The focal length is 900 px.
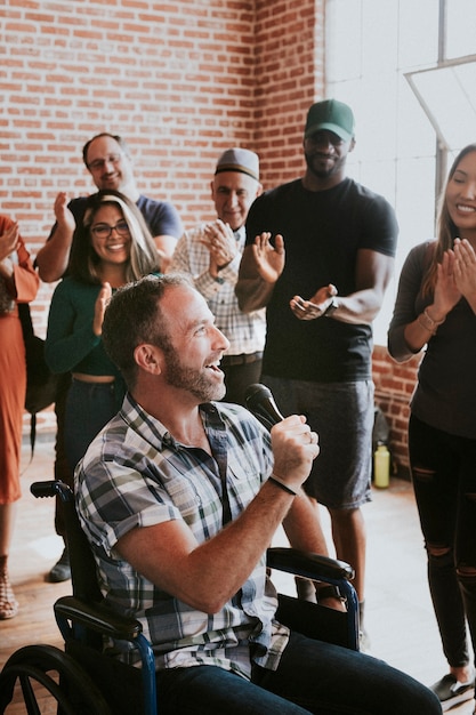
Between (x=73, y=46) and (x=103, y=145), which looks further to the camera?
(x=73, y=46)

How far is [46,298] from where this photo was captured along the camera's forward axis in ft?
18.7

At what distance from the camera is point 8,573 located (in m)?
3.62

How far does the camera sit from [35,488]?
1.84 meters

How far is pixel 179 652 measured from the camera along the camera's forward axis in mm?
1671

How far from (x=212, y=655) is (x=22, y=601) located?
1916 mm

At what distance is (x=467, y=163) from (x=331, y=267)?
627 millimetres

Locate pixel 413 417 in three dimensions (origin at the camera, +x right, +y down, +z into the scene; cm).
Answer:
(50, 17, 258)

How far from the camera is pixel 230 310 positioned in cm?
357

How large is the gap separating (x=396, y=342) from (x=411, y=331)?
0.32 ft

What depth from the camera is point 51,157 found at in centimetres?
562

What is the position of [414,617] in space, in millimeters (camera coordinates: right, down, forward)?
(640, 939, 3273)

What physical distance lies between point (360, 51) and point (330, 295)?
318 cm

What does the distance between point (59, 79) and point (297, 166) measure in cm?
158

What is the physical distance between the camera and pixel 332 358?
292 centimetres

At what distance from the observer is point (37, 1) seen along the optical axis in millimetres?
5477

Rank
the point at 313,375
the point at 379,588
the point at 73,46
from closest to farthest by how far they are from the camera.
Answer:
the point at 313,375 → the point at 379,588 → the point at 73,46

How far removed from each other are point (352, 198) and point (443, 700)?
157 centimetres

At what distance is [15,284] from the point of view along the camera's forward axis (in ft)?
10.8

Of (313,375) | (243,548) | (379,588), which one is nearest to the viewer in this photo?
(243,548)

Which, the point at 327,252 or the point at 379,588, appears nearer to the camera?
the point at 327,252

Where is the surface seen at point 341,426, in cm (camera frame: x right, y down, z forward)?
(33, 22, 290)
